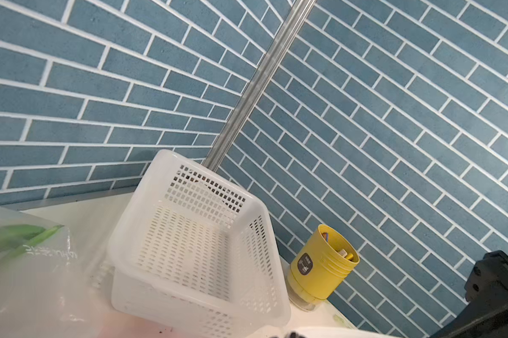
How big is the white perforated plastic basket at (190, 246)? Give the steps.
Real span ≈ 25.8 cm
Edges: (120, 219), (287, 298)
Span in the image = √((287 − 120)² + (298 − 219)²) = 185 px
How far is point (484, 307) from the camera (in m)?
0.217
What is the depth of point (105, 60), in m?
0.414
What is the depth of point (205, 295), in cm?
35.4
